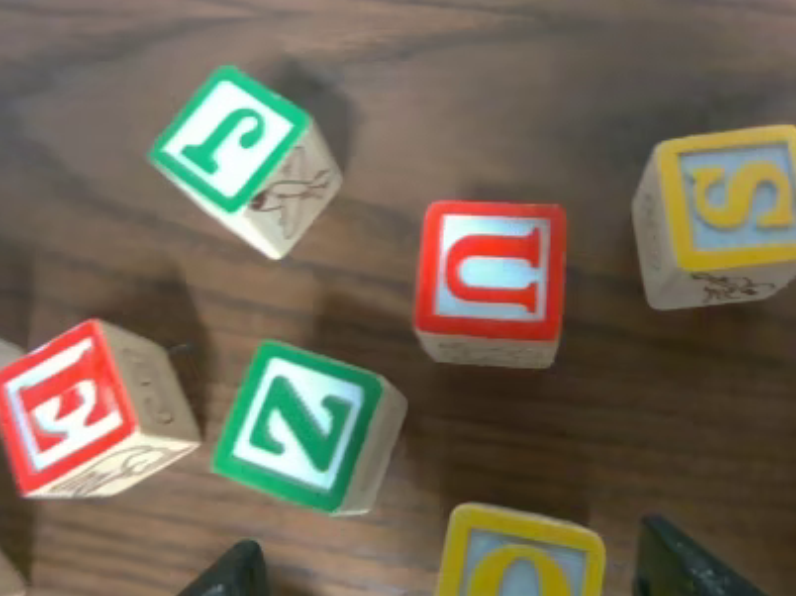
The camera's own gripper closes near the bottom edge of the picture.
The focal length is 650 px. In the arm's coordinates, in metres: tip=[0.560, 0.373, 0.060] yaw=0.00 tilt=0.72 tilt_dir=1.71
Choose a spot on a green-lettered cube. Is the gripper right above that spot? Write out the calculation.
Green-lettered cube: pixel (309, 436)
Going straight down, the gripper lands at: (451, 576)
Offset right in the picture ≈ -0.029 m
Offset up in the picture ≈ 0.027 m
Picture right, in the arm's axes = (cos(yaw), sin(yaw)) = (cos(0.00), sin(0.00)) = (1.000, 0.000)
Picture up, in the arm's axes = (-sin(yaw), cos(yaw)) = (0.000, 1.000)
Move = offset right × picture right + offset up × picture up = -0.029 × (1.000, 0.000) + 0.027 × (0.000, 1.000) = (-0.029, 0.027) m
Target = tip + move = (0.560, 0.373) + (-0.029, 0.027) = (0.531, 0.400) m
Distance to move = √((-0.029)² + 0.027²) = 0.040 m
Lined up (within 0.02 m)? 0.040 ≥ 0.02, so no
